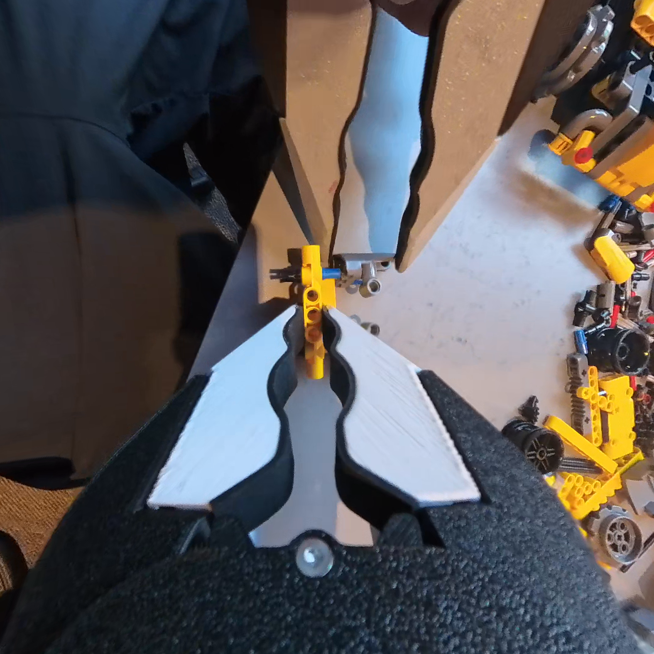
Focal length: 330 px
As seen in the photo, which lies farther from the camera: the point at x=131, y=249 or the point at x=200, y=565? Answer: The point at x=131, y=249.
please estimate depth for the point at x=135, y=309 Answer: 246 mm.
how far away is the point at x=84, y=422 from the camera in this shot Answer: 242 mm.
